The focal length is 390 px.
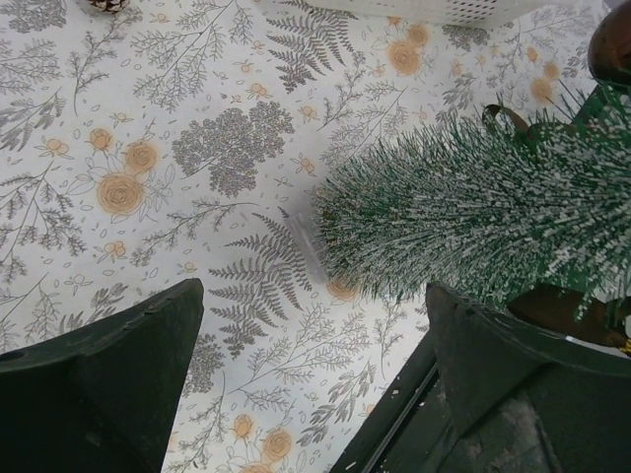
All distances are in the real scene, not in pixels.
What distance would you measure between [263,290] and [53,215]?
202 millimetres

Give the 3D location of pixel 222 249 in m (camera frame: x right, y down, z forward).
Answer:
(-0.094, 0.010, 0.381)

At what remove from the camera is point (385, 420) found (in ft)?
1.349

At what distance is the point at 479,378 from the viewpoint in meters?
0.100

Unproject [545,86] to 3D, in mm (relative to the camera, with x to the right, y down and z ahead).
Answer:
(329, -221, 546)

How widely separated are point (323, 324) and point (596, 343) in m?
0.274

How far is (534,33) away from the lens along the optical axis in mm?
553

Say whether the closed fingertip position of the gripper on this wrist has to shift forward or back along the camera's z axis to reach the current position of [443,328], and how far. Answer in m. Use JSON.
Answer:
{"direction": "back", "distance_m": 0.020}

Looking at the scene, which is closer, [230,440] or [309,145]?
[230,440]

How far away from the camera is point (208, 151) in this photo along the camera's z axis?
39.0cm

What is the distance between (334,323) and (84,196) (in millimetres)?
271

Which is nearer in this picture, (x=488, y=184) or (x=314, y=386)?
(x=488, y=184)

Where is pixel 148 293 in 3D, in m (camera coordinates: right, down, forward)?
(-0.157, 0.049, 0.356)

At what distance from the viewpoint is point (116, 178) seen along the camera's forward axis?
36.1 centimetres

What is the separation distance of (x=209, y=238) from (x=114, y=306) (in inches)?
4.11

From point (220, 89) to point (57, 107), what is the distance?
152 mm

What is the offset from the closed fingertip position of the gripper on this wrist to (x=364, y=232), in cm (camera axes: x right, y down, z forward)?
(3.8, -2.5, 14.2)

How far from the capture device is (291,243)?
403 millimetres

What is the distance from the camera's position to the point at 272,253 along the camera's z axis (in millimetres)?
396

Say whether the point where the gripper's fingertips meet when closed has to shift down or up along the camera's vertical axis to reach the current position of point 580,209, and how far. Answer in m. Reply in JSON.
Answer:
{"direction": "up", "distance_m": 0.031}

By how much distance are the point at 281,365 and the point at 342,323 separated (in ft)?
0.251

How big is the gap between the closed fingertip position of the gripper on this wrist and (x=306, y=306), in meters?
0.254

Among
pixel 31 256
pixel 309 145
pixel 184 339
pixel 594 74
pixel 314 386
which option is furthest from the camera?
pixel 309 145

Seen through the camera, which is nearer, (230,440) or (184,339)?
(184,339)

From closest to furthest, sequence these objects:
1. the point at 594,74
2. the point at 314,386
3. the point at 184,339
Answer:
the point at 184,339, the point at 594,74, the point at 314,386

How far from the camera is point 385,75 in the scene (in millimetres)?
465

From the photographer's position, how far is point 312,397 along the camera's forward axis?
38.8 centimetres
